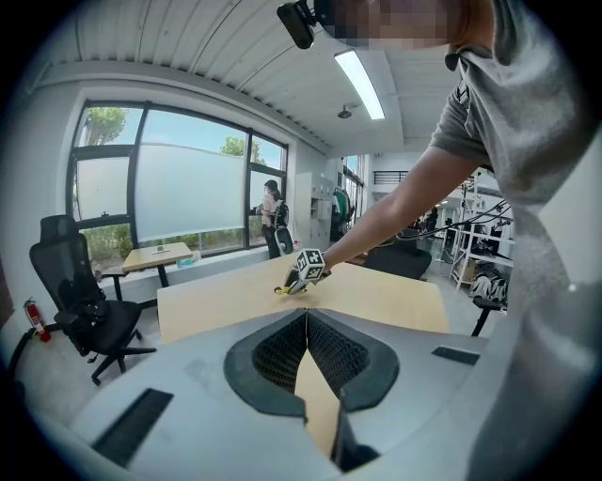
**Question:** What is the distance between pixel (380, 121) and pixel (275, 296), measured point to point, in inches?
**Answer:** 127.3

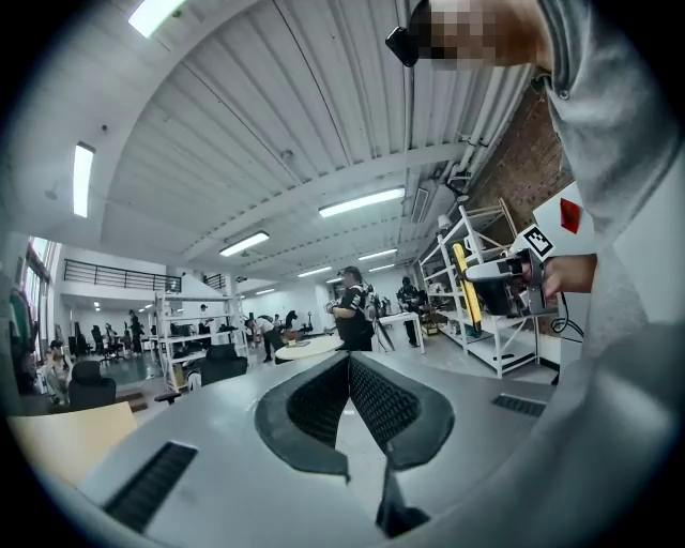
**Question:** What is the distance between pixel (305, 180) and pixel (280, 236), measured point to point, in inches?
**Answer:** 66.2

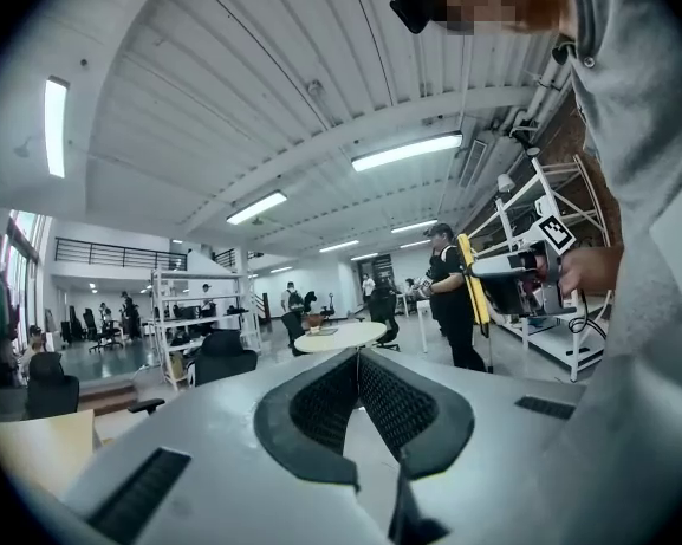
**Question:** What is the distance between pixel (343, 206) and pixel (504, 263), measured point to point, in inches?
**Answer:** 142.7

